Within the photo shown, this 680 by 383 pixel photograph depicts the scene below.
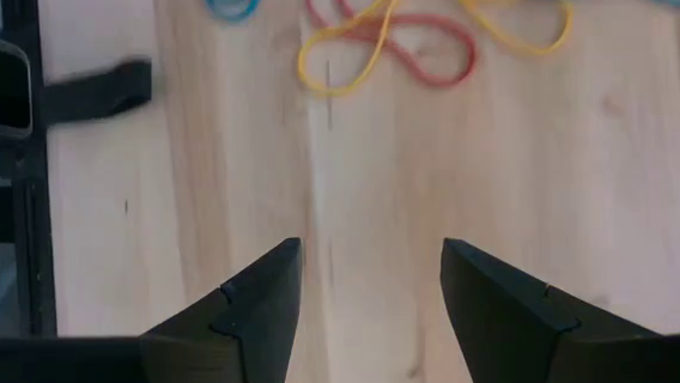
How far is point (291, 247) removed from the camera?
98 mm

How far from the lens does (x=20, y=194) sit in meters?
0.20

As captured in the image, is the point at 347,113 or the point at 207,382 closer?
the point at 207,382

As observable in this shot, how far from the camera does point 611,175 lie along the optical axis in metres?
0.18

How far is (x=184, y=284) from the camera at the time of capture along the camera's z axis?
0.20 m

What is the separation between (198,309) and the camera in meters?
0.07

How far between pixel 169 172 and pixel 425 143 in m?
0.13

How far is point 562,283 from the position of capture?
181 millimetres

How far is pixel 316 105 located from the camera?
0.19m

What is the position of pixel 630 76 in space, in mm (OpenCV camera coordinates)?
(138, -55, 182)

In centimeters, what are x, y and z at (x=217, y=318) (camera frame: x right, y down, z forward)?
(-2.0, 2.1, 6.3)

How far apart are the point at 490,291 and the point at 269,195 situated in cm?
13.4

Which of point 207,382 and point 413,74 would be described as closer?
point 207,382

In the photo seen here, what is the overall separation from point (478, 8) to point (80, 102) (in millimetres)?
198

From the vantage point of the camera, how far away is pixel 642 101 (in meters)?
0.18

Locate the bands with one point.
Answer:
[392, 32]

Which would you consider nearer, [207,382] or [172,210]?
[207,382]

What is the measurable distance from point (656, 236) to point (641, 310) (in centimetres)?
3.5
